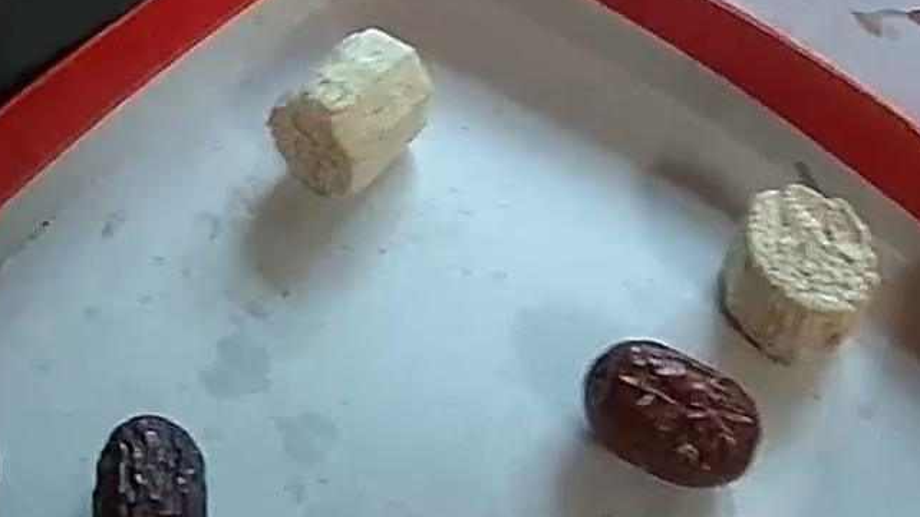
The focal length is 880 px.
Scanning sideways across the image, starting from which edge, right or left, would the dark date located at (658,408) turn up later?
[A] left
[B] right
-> A
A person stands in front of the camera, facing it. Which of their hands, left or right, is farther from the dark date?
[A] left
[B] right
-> B
